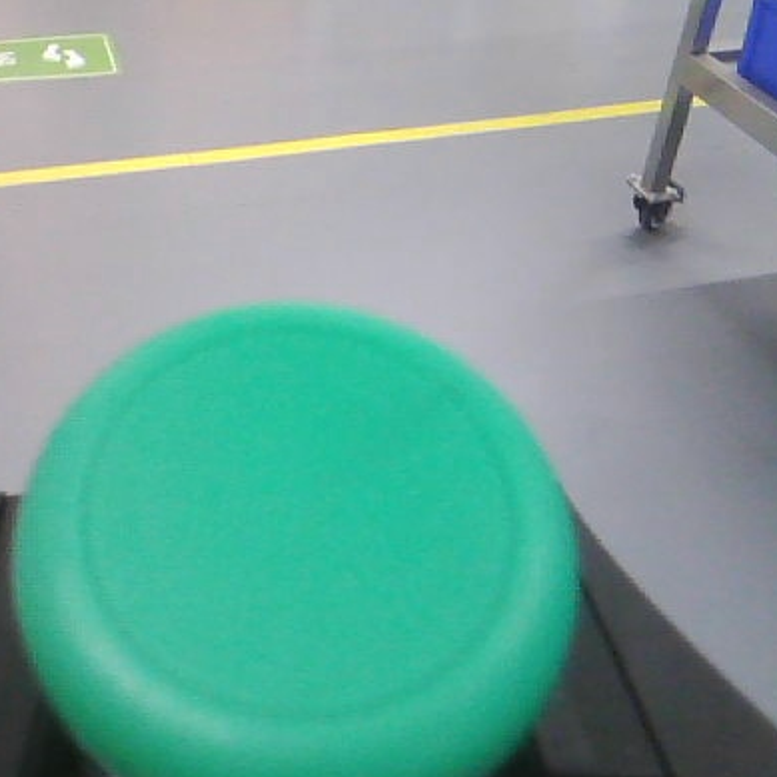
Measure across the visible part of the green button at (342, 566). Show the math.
Physical size ≈ 4.5 cm
Endpoints: (16, 566), (576, 566)
Size in the image = 576 − 16 = 560 px
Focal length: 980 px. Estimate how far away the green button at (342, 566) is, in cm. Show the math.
Depth = focal length × physical size ÷ size in the image = 980 × 4.5 ÷ 560 = 7.9 cm
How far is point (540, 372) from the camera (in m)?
1.682
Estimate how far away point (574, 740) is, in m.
0.081
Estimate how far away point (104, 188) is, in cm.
215.8
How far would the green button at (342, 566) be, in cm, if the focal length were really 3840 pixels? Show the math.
Depth = focal length × physical size ÷ size in the image = 3840 × 4.5 ÷ 560 = 30.9 cm
